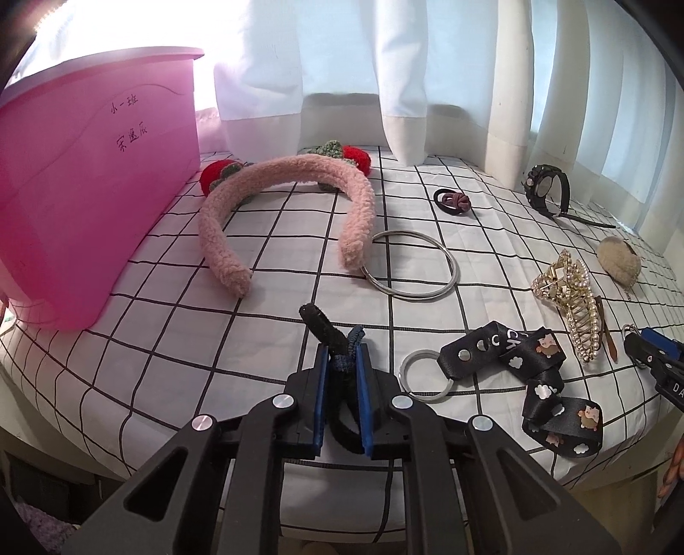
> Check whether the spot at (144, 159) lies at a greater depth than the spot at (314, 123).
No.
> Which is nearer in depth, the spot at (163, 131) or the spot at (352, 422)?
The spot at (352, 422) is nearer the lens.
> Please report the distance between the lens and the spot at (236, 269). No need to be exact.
Roughly 150 millimetres.
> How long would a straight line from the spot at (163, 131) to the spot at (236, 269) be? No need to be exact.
About 205 millimetres apart.
